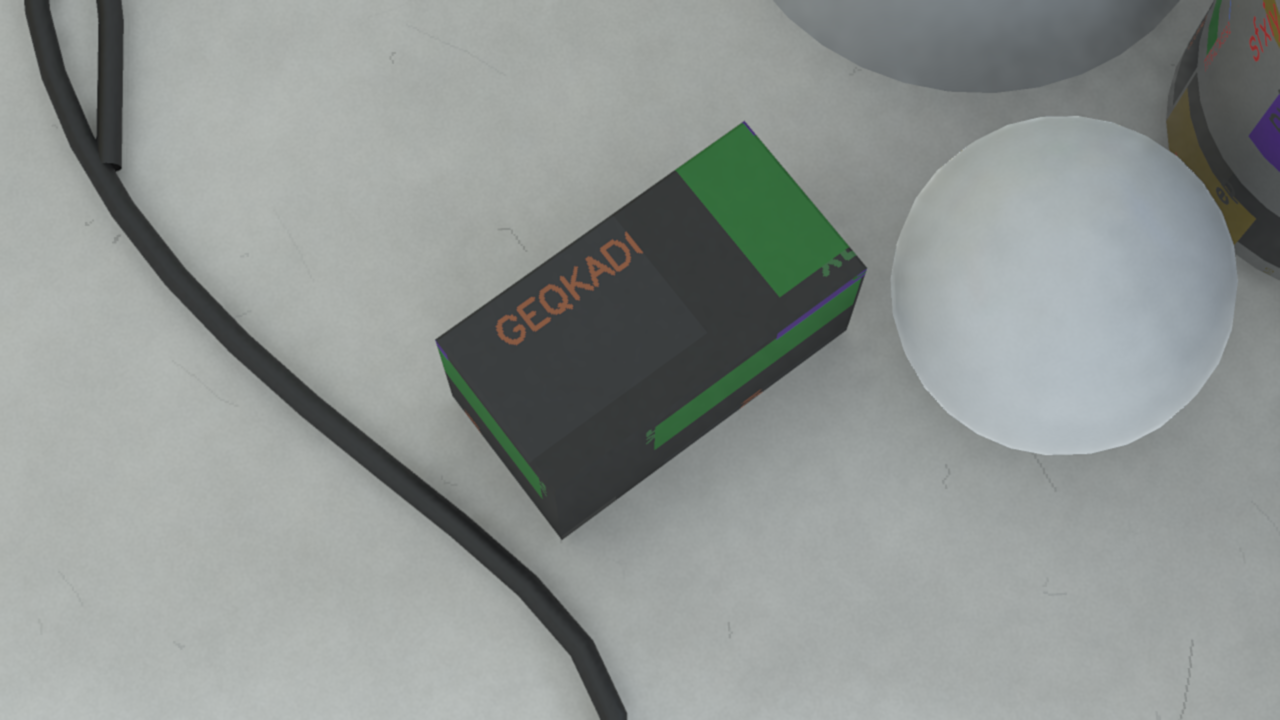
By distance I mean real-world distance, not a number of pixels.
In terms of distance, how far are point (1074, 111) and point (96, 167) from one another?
213mm

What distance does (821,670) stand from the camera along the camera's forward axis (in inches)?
16.50

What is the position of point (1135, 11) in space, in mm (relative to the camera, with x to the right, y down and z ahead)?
(104, -73, 435)

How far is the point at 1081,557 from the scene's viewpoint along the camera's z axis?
426 millimetres

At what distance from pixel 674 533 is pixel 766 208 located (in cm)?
7.2

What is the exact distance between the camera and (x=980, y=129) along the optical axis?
453mm

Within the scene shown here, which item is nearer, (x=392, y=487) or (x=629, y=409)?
(x=629, y=409)

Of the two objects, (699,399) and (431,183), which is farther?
(431,183)

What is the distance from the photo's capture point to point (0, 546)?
0.426m

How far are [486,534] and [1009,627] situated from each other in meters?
0.108

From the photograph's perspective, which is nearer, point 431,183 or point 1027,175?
point 1027,175

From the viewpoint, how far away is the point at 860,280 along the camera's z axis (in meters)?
0.406

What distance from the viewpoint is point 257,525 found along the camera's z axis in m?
0.427

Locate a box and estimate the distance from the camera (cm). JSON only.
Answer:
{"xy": [652, 328], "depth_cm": 39.6}

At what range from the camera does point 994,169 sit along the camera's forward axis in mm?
388

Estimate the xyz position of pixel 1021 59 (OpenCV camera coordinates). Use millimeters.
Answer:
(81, -64, 440)

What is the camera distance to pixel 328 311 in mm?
440

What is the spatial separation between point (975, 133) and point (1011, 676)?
0.390 feet
